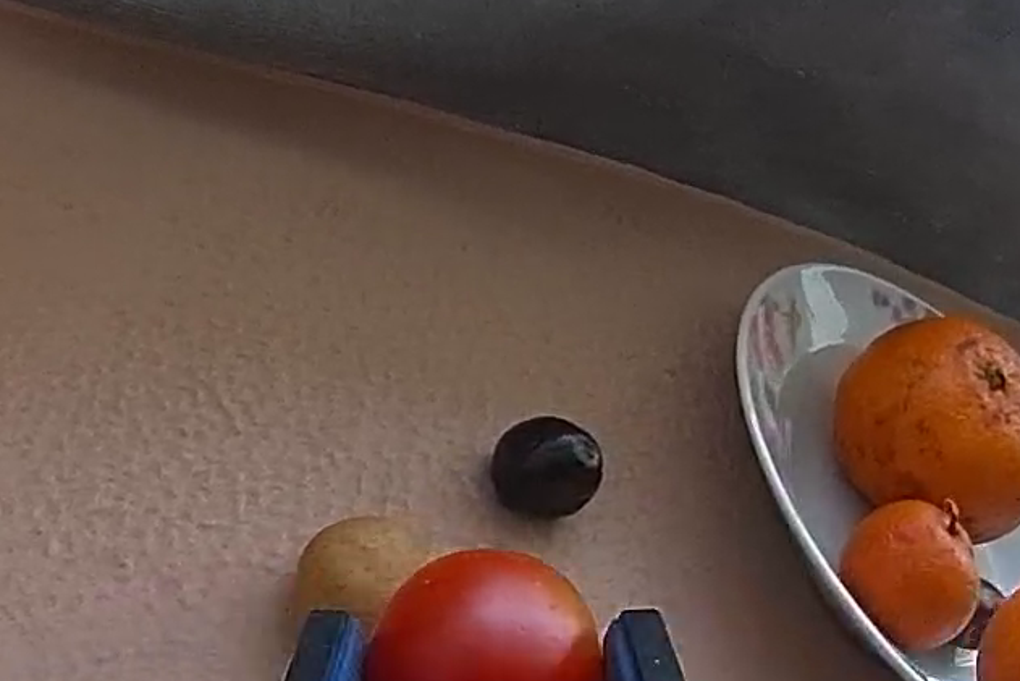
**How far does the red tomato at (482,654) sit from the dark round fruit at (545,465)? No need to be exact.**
11 centimetres

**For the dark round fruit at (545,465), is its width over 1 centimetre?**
yes

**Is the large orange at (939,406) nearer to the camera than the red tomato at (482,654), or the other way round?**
the red tomato

